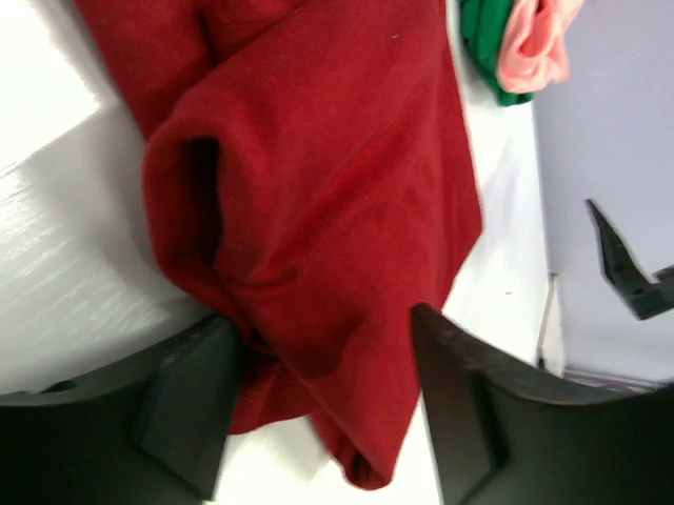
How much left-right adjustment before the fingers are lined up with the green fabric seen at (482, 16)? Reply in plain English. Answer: It comes to 0.118 m to the right.
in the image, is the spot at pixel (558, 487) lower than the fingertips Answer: Yep.
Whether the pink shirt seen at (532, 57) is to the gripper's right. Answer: yep
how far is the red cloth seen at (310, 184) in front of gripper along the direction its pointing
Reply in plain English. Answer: About 0.008 m.
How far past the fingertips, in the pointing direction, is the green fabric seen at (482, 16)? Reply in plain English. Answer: The green fabric seen at (482, 16): 0.264 m.
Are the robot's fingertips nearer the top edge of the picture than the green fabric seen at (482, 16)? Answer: Nope.
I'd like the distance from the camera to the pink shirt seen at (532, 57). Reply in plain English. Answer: 0.307 m or so.
